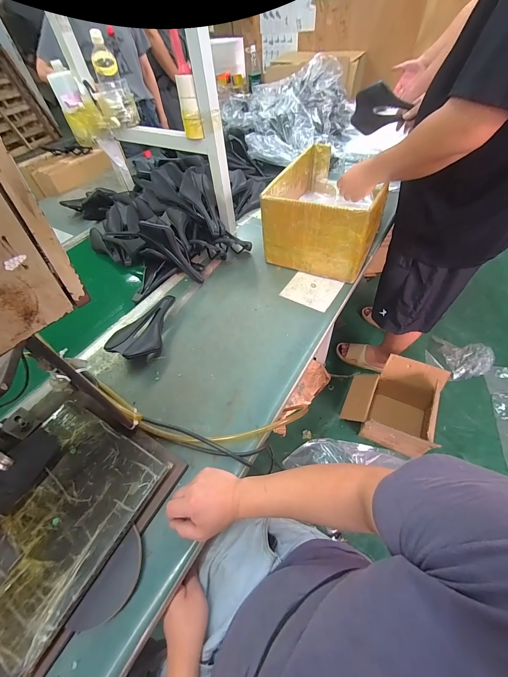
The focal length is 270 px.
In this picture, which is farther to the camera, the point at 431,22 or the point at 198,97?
the point at 431,22

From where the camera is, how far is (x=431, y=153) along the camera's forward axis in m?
0.569

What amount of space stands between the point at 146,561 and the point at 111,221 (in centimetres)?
103.7

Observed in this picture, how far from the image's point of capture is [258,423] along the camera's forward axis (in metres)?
0.574

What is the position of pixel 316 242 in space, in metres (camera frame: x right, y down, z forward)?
(0.176, -0.269, 0.750)

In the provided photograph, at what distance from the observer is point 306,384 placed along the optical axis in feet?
4.362

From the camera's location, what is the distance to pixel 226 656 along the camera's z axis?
1.150 ft

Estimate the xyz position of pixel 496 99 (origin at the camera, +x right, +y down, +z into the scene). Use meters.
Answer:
(0.409, -0.404, 0.452)

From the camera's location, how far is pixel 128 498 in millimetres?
467

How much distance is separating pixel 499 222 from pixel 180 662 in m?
1.107

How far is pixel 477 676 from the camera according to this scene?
124 mm

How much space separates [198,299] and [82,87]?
79.0 cm

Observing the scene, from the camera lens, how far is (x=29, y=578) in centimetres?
40.8

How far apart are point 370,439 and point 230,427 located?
2.909 feet

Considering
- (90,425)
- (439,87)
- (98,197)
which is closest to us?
(90,425)

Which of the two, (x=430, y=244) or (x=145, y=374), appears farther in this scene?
(x=430, y=244)

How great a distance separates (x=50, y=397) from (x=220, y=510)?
1.642 ft

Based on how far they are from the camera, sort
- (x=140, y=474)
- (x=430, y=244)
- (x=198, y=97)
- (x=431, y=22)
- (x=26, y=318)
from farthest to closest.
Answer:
(x=431, y=22)
(x=430, y=244)
(x=198, y=97)
(x=140, y=474)
(x=26, y=318)

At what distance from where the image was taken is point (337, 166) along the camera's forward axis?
129.6cm

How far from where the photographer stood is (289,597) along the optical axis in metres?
0.359

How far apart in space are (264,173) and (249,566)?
4.807ft

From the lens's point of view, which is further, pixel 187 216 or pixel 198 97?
pixel 187 216

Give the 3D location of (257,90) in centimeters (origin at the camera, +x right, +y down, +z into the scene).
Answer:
(1.7, -136.2, 146.9)
